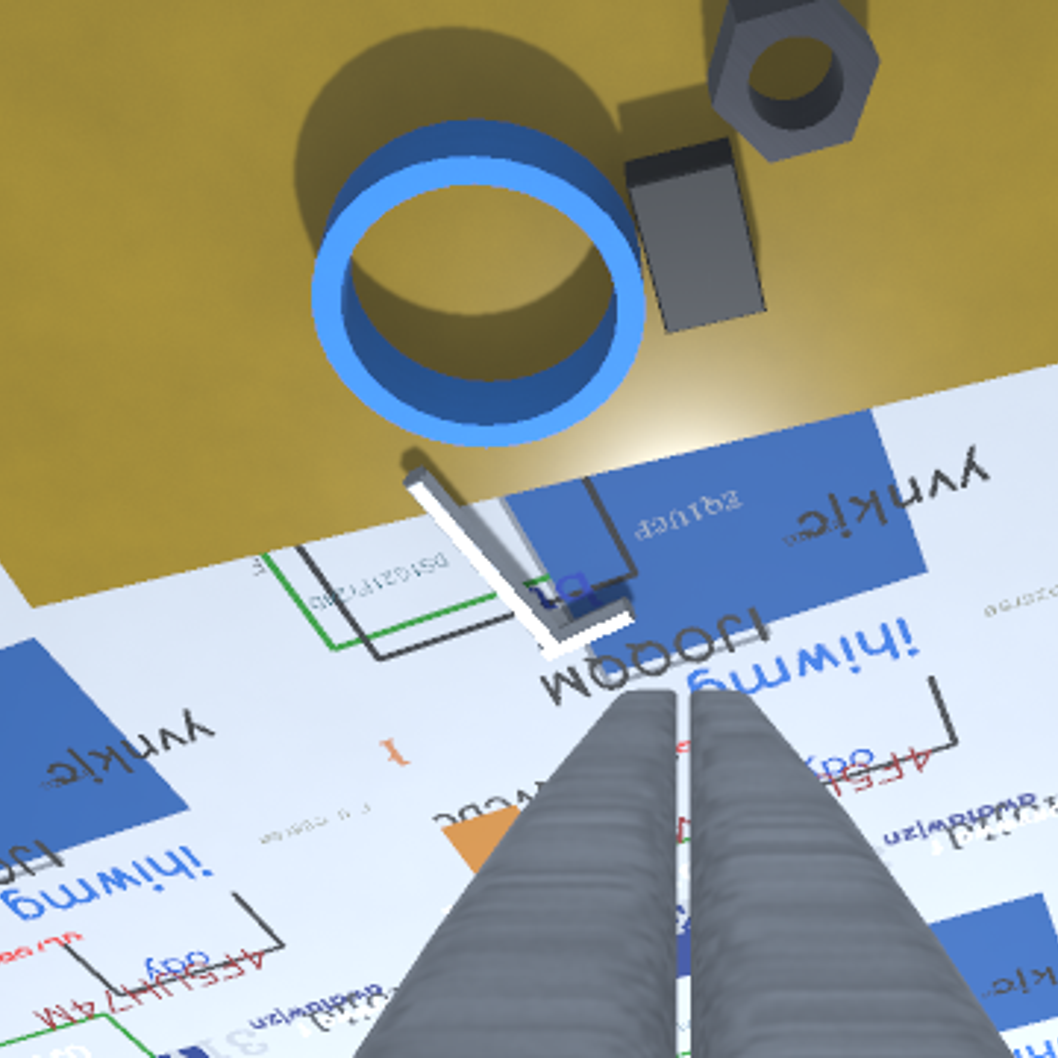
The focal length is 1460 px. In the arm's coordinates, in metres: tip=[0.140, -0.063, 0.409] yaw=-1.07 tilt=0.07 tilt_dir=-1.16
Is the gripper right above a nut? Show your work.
Nut: pixel (809, 110)
Spot straight below the gripper: above the image
Gap right in the image ≈ 0.054 m
Gap up in the image ≈ -0.079 m
Image right, in the arm's axes = (cos(yaw), sin(yaw)) = (cos(-1.07), sin(-1.07)) = (0.480, -0.877)
Image up, in the arm's axes = (-sin(yaw), cos(yaw)) = (0.877, 0.480)
Move = gap right × image right + gap up × image up = 0.054 × (0.480, -0.877) + (-0.079) × (0.877, 0.480) = (-0.043, -0.085) m
Goal = tip + move = (0.140, -0.063) + (-0.043, -0.085) = (0.097, -0.148) m
Distance to move = √((-0.043)² + (-0.085)²) = 0.095 m
Lined up (within 0.02 m)? 0.095 ≥ 0.02, so no
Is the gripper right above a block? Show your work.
Block: pixel (695, 236)
Spot straight below the gripper: above the image
Gap right in the image ≈ 0.024 m
Gap up in the image ≈ -0.111 m
Image right, in the arm's axes = (cos(yaw), sin(yaw)) = (cos(-1.07), sin(-1.07)) = (0.480, -0.877)
Image up, in the arm's axes = (-sin(yaw), cos(yaw)) = (0.877, 0.480)
Move = gap right × image right + gap up × image up = 0.024 × (0.480, -0.877) + (-0.111) × (0.877, 0.480) = (-0.086, -0.074) m
Goal = tip + move = (0.140, -0.063) + (-0.086, -0.074) = (0.054, -0.137) m
Distance to move = √((-0.086)² + (-0.074)²) = 0.113 m
Lined up (within 0.02 m)? 0.113 ≥ 0.02, so no
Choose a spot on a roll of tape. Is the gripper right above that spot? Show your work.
Roll of tape: pixel (468, 398)
Spot straight below the gripper: above the image
Gap right in the image ≈ -0.044 m
Gap up in the image ≈ -0.165 m
Image right, in the arm's axes = (cos(yaw), sin(yaw)) = (cos(-1.07), sin(-1.07)) = (0.480, -0.877)
Image up, in the arm's axes = (-sin(yaw), cos(yaw)) = (0.877, 0.480)
Move = gap right × image right + gap up × image up = -0.044 × (0.480, -0.877) + (-0.165) × (0.877, 0.480) = (-0.166, -0.041) m
Goal = tip + move = (0.140, -0.063) + (-0.166, -0.041) = (-0.026, -0.104) m
Distance to move = √((-0.166)² + (-0.041)²) = 0.171 m
Lined up (within 0.02 m)? 0.171 ≥ 0.02, so no
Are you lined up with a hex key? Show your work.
Hex key: pixel (506, 580)
Spot straight below the gripper: above the image
Gap right in the image ≈ -0.038 m
Gap up in the image ≈ -0.239 m
Image right, in the arm's axes = (cos(yaw), sin(yaw)) = (cos(-1.07), sin(-1.07)) = (0.480, -0.877)
Image up, in the arm's axes = (-sin(yaw), cos(yaw)) = (0.877, 0.480)
Move = gap right × image right + gap up × image up = -0.038 × (0.480, -0.877) + (-0.239) × (0.877, 0.480) = (-0.228, -0.081) m
Goal = tip + move = (0.140, -0.063) + (-0.228, -0.081) = (-0.088, -0.144) m
Distance to move = √((-0.228)² + (-0.081)²) = 0.242 m
Lined up (within 0.02 m)? 0.242 ≥ 0.02, so no
